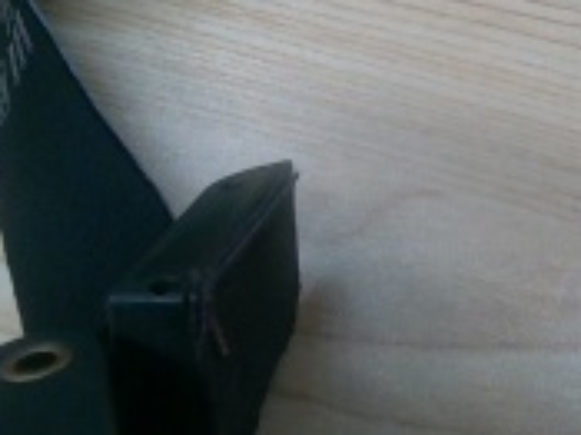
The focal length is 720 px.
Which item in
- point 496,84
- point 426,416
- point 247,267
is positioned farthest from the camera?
point 496,84

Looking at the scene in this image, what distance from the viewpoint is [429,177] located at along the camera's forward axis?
11.9cm

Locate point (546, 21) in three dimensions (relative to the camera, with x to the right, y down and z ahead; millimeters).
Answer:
(48, -37, 129)

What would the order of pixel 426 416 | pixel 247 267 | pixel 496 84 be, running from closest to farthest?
pixel 247 267 < pixel 426 416 < pixel 496 84

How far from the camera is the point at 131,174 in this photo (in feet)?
0.394

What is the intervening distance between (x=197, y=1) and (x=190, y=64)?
15 millimetres

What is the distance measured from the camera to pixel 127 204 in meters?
0.116

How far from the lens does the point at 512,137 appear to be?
0.392 ft

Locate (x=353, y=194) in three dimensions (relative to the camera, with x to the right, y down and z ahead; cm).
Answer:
(1.1, -0.4, 12.0)

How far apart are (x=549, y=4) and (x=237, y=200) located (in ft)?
0.269

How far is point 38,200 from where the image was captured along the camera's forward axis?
122 mm

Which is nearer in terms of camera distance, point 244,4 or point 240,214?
point 240,214

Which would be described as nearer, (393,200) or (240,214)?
(240,214)

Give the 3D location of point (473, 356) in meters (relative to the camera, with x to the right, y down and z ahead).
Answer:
(0.027, 0.021, 0.105)

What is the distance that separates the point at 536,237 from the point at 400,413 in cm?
3.5

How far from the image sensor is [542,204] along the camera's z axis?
11.3 cm

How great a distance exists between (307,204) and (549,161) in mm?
41

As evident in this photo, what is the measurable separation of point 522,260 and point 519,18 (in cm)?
5.0

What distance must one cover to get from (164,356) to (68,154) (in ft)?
0.203

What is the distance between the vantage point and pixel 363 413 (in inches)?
4.10

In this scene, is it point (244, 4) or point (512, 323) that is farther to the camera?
point (244, 4)

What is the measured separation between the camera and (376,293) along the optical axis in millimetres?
112

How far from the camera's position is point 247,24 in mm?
140
